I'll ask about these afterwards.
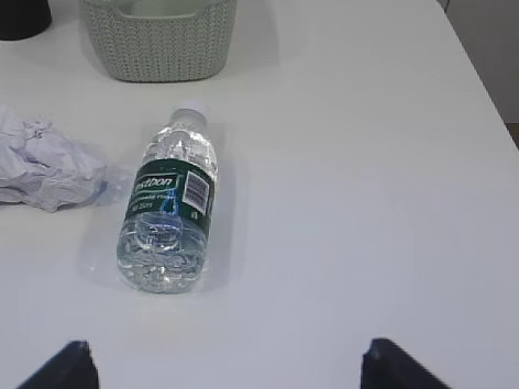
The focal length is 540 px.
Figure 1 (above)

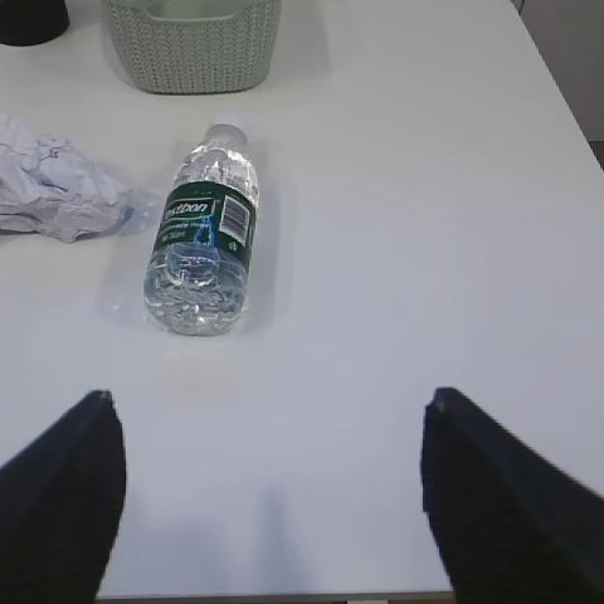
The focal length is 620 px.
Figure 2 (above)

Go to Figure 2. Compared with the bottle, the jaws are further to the right in the image.
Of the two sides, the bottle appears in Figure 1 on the left.
